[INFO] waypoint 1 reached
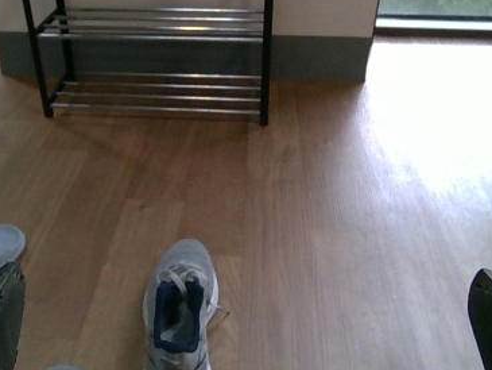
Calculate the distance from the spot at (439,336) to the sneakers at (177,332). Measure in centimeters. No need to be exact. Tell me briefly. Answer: Just about 36 centimeters.
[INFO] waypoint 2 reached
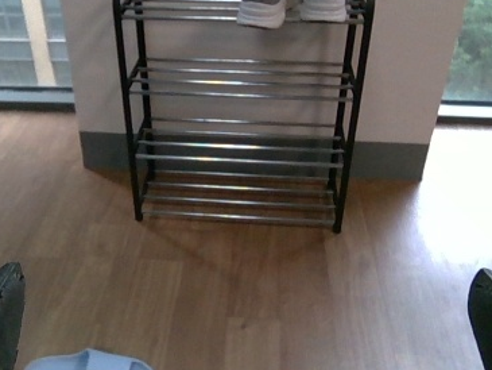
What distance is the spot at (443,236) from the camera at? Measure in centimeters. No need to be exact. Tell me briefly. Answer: Looks like 124 centimeters.
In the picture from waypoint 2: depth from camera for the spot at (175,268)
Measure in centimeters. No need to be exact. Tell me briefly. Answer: Looks like 112 centimeters.
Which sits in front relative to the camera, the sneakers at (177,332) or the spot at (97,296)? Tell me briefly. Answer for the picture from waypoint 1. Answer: The sneakers at (177,332), it seems.
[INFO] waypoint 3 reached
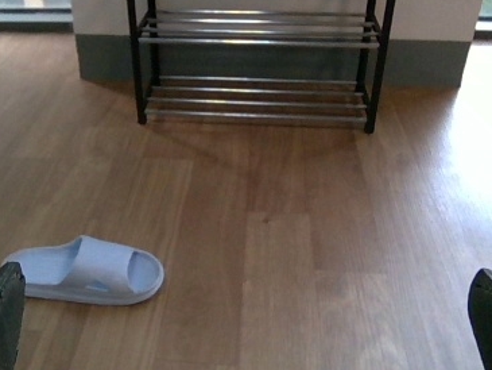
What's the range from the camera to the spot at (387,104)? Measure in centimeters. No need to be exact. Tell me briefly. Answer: Somewhere near 129 centimeters.
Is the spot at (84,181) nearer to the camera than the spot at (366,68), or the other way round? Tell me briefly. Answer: It's the spot at (84,181).
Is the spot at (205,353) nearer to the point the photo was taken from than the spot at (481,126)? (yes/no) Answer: yes
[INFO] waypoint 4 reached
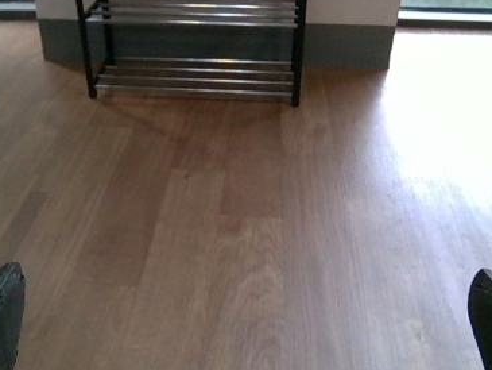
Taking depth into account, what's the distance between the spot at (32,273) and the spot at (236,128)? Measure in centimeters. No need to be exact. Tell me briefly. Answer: 55 centimeters or so.
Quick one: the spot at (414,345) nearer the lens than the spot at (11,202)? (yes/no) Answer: yes
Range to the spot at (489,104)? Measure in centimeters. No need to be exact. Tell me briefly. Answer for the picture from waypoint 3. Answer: Approximately 130 centimeters.
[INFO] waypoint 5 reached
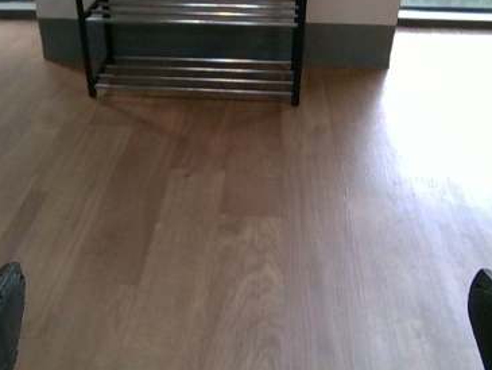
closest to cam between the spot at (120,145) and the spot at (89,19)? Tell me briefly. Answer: Should be the spot at (120,145).
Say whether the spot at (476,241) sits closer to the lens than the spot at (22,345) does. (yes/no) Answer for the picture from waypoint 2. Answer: no
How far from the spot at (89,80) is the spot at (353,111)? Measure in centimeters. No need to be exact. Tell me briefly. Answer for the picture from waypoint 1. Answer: approx 66 centimeters
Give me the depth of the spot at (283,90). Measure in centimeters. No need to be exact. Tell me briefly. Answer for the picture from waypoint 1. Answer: Somewhere near 134 centimeters.
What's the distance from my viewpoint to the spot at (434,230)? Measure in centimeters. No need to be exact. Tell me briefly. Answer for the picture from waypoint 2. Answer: Around 126 centimeters.
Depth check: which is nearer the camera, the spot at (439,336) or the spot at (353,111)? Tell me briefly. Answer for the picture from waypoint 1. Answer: The spot at (439,336) sits closer.
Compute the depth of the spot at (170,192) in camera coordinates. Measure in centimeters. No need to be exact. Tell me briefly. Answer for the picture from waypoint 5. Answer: Around 98 centimeters.
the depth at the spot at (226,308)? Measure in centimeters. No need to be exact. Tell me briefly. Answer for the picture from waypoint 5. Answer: It's about 77 centimeters away.
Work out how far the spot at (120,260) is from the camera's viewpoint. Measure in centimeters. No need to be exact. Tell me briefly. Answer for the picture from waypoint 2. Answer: Estimated at 114 centimeters.
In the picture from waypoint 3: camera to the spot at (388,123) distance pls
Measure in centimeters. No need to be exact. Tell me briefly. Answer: About 122 centimeters from the camera.
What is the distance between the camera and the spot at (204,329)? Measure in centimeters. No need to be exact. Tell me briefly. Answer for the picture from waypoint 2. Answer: Its depth is about 100 centimeters.
